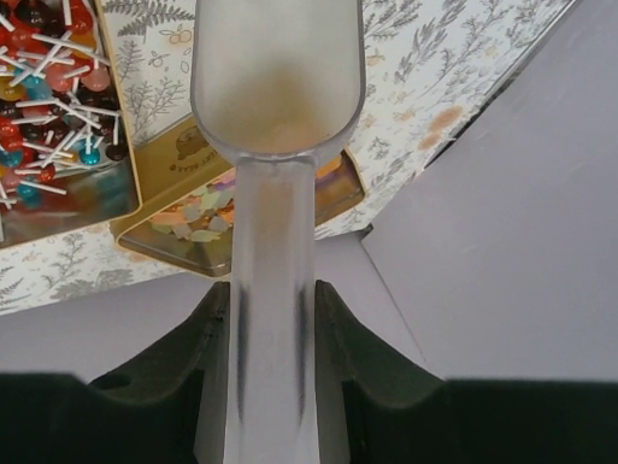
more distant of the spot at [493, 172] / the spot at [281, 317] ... spot at [493, 172]
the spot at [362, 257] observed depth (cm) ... 78.0
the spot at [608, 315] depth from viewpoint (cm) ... 49.2
